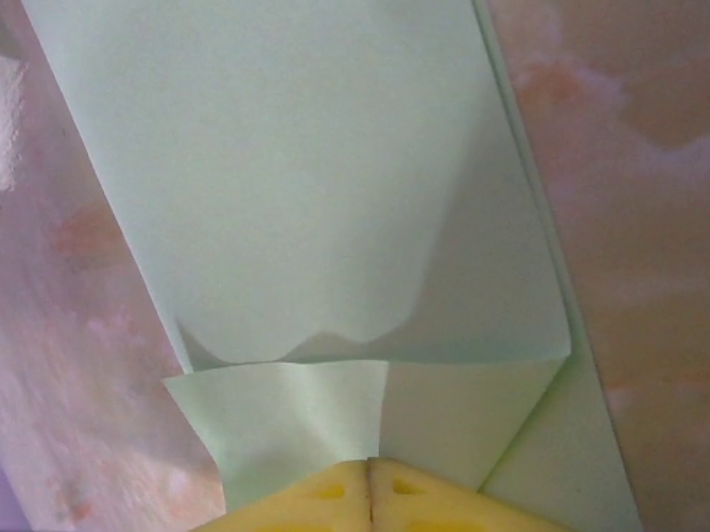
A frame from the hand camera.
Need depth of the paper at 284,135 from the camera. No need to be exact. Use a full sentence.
In camera coordinates, the paper at 284,135 has a depth of 80 mm.
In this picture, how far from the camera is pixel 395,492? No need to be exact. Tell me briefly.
The depth of pixel 395,492 is 79 mm.
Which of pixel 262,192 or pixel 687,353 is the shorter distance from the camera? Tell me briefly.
Depth-wise, of pixel 262,192 and pixel 687,353, the nearer is pixel 687,353.
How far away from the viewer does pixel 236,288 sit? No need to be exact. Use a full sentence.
Relative to the camera, pixel 236,288 sits at a depth of 106 mm.
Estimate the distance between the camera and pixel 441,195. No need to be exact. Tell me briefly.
Judging by eye, pixel 441,195 is 65 mm from the camera.
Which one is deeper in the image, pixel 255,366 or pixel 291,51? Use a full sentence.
Comparing how far pixel 291,51 and pixel 255,366 are from the camera, the farther is pixel 255,366.
